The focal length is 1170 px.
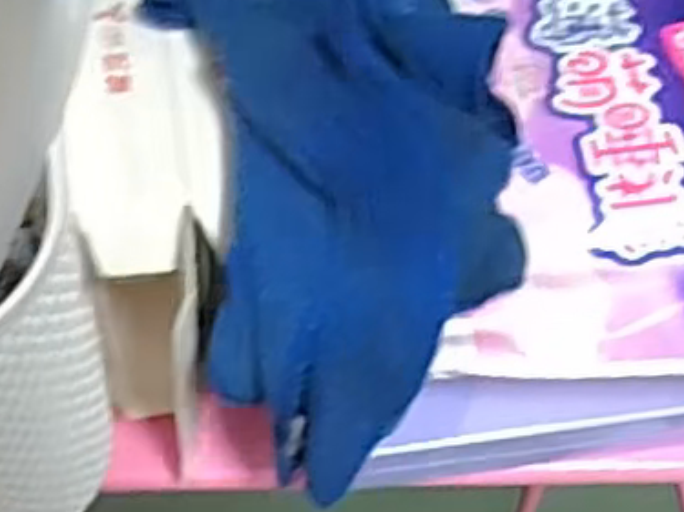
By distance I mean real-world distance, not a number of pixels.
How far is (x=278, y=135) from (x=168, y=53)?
0.271 feet

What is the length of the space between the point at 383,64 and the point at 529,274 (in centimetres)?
8.9

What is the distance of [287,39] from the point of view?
1.321ft

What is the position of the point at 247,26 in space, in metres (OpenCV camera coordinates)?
(-0.033, -0.079, 0.403)

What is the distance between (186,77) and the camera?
43.5 centimetres

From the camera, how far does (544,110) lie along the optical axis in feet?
1.471

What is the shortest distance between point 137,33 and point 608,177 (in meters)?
0.185

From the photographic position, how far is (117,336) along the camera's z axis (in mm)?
456

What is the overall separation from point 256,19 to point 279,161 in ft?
0.189

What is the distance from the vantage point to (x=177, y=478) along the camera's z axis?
459 mm

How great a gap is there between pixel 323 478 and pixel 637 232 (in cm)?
14.1

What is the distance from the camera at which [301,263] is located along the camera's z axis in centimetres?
36.9

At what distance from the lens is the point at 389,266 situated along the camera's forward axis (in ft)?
1.252

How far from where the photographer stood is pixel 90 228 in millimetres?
400

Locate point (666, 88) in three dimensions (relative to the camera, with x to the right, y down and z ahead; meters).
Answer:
(0.122, -0.063, 0.450)

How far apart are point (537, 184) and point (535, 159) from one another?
0.44 inches

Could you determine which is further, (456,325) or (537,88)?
(537,88)

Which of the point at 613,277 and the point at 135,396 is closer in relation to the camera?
the point at 613,277

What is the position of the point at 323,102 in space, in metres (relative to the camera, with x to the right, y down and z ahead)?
(-0.006, -0.051, 0.392)

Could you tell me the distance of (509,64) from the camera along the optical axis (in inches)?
18.13

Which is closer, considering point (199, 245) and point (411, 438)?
point (199, 245)
